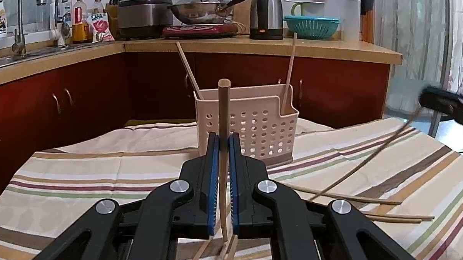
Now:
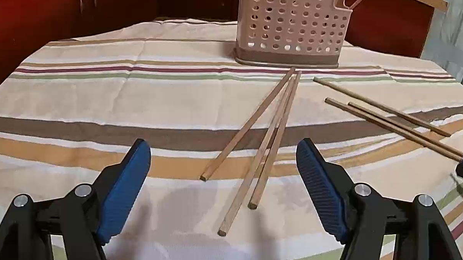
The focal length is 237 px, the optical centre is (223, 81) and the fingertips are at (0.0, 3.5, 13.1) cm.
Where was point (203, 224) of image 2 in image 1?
out of view
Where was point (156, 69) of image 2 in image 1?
[134, 188]
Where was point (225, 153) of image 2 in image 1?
out of view
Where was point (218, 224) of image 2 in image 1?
out of view
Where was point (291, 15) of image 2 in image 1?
[241, 132]
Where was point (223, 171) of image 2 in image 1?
out of view
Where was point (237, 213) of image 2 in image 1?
out of view
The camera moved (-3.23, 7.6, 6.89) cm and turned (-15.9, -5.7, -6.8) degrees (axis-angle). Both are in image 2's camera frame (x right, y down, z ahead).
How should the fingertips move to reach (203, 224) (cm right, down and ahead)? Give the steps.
In image 1: out of view, so can't triangulate
Depth ≈ 14.4 cm
Right of the camera ≈ -1.4 cm
Down from the camera ≈ 10.0 cm
Offset = (right, down, depth) − fingertips = (-1.4, 10.0, 14.4) − (0.0, 3.5, 13.1) = (-1.4, 6.5, 1.3) cm
Between the fingers? no
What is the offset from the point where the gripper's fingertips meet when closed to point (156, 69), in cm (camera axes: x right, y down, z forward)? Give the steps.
In image 1: (134, 188)
Lens distortion: too large to triangulate
Depth ≈ 32.9 cm
Right of the camera ≈ -9.6 cm
Down from the camera ≈ -1.8 cm
Offset = (right, down, depth) − fingertips = (-9.6, -1.8, 32.9) − (0.0, 3.5, 13.1) = (-9.6, -5.3, 19.8) cm
Between the fingers? no
